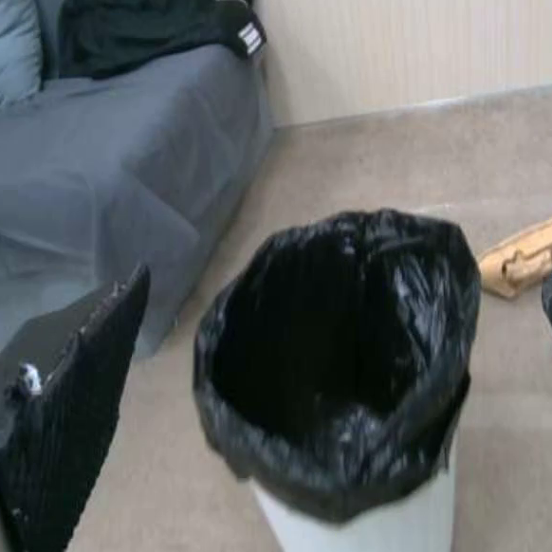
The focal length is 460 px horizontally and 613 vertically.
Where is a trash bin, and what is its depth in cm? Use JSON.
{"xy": [349, 393], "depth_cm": 58.4}
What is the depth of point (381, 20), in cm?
119.2
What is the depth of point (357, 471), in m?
0.32
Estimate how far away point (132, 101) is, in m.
0.90
